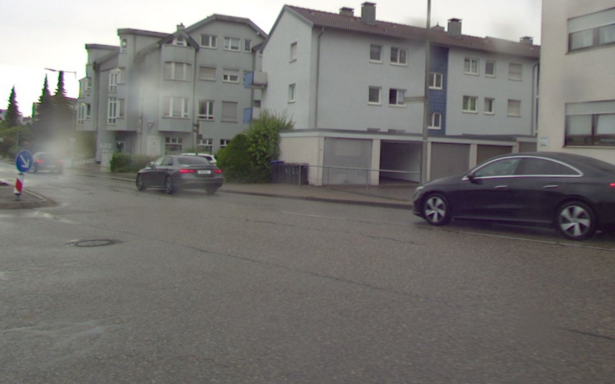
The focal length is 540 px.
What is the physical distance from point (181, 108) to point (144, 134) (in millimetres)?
3623

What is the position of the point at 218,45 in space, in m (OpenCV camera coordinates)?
(-7.71, -12.34, 47.40)

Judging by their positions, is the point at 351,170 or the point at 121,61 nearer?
the point at 351,170

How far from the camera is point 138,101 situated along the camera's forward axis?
50.6 m

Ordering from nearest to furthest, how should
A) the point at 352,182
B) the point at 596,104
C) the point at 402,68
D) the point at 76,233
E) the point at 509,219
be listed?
the point at 509,219
the point at 76,233
the point at 596,104
the point at 352,182
the point at 402,68

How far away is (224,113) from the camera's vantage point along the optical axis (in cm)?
4820

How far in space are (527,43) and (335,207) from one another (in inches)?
1490

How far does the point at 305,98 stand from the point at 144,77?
61.8 feet

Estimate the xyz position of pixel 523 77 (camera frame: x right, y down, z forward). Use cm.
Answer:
(1588, -808, 3782)

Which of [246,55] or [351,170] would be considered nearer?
[351,170]

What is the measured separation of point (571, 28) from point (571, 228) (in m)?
12.6

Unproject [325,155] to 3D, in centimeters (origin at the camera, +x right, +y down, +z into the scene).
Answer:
(81, -152, 2333)

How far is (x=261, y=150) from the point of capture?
27.6 m

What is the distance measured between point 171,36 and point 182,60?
200 centimetres

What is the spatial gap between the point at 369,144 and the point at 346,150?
114 centimetres

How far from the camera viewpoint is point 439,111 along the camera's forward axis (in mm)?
35549

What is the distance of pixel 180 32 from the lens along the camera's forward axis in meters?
54.3

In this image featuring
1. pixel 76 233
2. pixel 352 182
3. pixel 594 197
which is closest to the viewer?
pixel 594 197

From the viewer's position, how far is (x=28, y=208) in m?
15.0

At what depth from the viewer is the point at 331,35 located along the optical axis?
32.2 metres

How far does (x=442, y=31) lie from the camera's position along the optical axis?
4146 cm

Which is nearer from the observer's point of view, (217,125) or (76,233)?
(76,233)

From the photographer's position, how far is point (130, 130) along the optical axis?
50590mm
